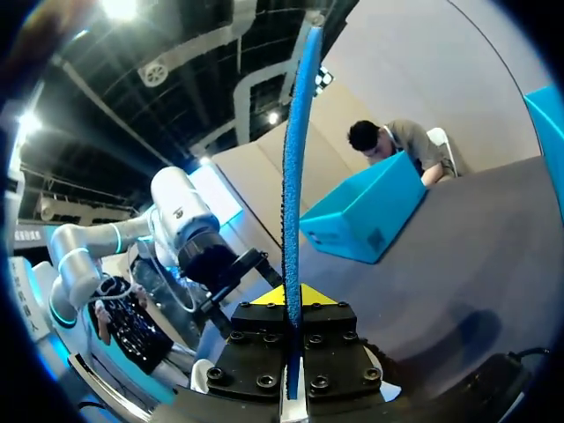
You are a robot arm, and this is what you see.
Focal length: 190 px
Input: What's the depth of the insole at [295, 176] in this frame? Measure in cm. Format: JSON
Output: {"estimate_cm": 7.1}
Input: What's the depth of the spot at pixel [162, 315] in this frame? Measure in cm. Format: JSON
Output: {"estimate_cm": 175.2}
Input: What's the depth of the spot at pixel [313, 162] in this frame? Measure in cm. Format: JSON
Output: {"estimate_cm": 240.4}
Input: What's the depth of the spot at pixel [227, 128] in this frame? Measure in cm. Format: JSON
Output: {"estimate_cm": 473.9}
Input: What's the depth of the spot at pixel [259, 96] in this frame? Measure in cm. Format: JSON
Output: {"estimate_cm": 441.1}
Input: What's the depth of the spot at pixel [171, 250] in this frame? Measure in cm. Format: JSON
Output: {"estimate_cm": 29.0}
